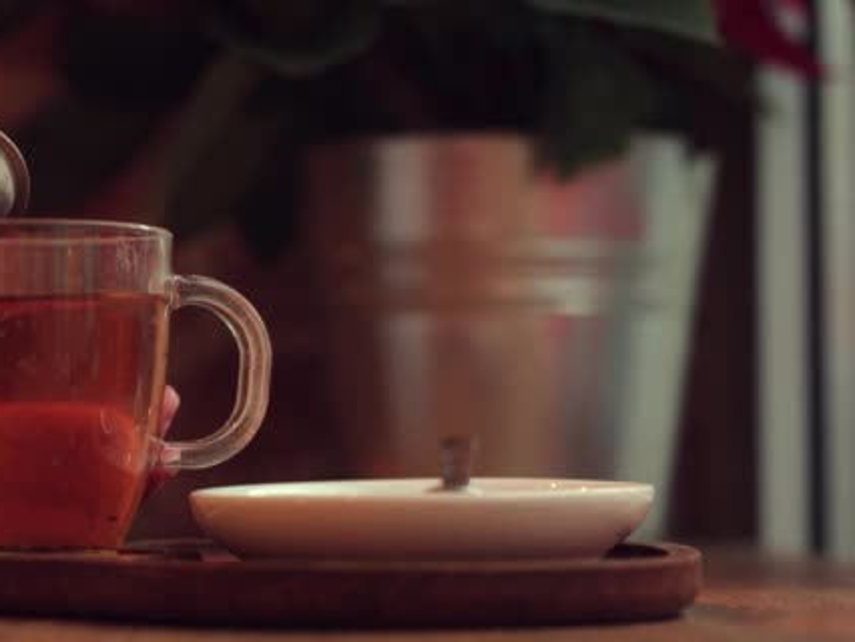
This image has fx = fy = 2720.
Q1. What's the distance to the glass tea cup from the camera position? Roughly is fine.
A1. 85 cm

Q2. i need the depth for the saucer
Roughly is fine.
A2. 77 cm

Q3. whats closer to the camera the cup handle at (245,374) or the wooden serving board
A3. the wooden serving board

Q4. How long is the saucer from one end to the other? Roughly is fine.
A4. 13 cm

